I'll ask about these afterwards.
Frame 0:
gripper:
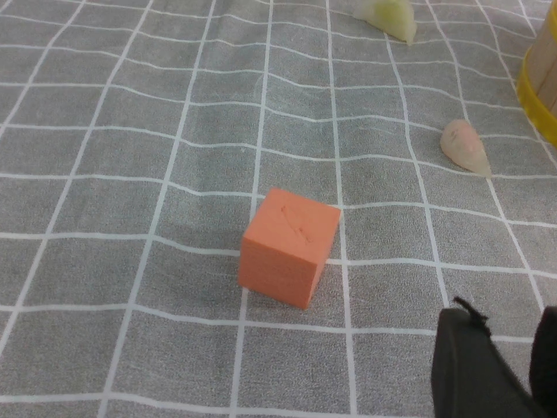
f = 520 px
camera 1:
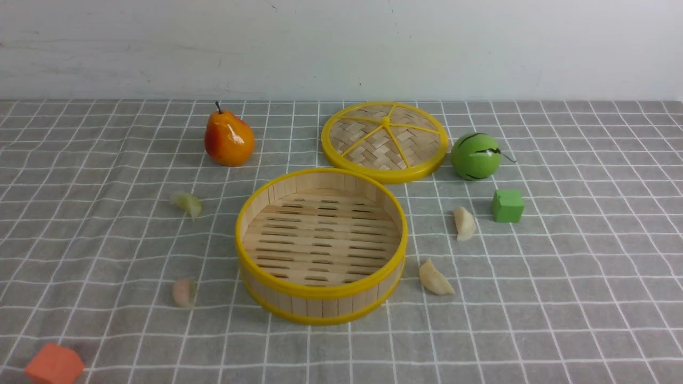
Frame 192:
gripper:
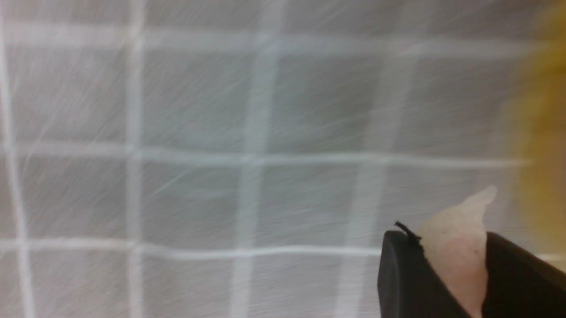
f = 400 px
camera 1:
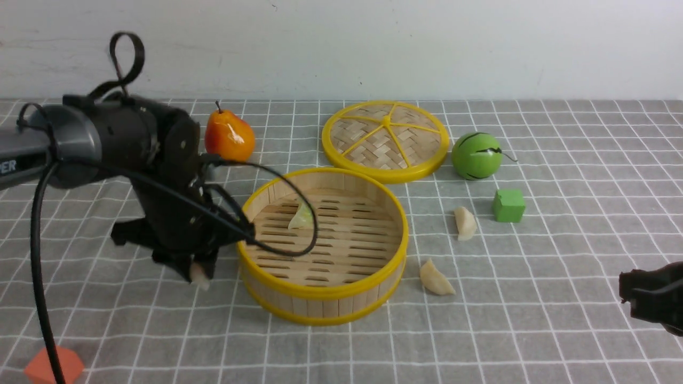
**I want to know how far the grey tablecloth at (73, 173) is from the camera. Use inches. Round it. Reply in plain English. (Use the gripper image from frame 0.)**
Looks like 11 inches.

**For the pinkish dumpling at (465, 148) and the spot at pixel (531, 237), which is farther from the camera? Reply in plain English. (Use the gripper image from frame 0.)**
My answer is the pinkish dumpling at (465, 148).

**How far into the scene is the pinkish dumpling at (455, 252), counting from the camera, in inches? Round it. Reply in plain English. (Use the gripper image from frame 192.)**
Close to 5 inches.

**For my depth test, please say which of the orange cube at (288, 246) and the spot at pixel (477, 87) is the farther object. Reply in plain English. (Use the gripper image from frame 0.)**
The spot at pixel (477, 87), I'd say.

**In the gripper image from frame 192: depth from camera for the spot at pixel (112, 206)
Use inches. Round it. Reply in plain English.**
It's 7 inches away.

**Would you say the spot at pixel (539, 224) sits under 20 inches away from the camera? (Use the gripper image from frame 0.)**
yes

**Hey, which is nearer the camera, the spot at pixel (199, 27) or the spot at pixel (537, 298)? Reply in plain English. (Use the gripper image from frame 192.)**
The spot at pixel (537, 298), it seems.

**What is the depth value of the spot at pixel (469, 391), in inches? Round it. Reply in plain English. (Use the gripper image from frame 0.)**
3 inches.

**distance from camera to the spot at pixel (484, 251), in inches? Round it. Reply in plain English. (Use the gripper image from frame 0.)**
About 11 inches from the camera.

